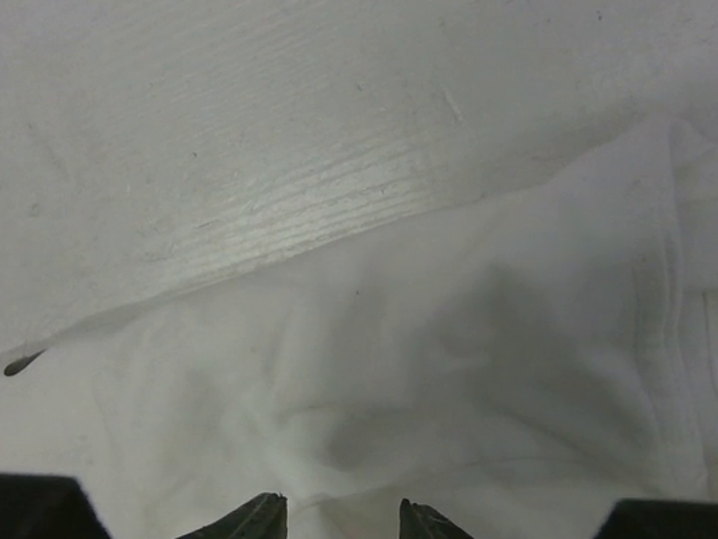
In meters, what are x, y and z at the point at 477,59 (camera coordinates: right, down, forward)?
(0.032, -0.057, 0.141)

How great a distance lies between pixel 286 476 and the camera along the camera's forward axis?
0.17 metres

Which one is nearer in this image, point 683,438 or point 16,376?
point 683,438

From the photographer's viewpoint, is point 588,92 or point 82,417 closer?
point 588,92

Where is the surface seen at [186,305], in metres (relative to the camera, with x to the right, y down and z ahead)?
(-0.055, 0.011, 0.167)

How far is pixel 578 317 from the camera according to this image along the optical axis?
148mm

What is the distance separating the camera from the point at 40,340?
0.587 ft

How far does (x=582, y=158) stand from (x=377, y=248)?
61mm

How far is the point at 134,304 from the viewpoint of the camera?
0.560 ft

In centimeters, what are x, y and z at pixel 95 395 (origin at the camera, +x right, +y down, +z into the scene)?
(-9.0, 4.3, 17.7)

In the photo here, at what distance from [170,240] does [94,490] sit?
3.77 inches

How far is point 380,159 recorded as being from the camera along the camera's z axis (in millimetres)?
150

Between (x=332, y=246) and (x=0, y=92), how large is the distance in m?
0.12

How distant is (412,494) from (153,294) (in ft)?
0.34

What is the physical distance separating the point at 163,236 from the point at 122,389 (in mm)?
55

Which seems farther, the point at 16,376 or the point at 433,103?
the point at 16,376

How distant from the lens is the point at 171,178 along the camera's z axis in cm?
16.1

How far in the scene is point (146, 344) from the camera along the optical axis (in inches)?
6.75

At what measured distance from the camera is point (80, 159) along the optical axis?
6.48 inches

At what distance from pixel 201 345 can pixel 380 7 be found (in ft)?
0.38

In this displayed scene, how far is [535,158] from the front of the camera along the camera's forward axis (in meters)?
0.14
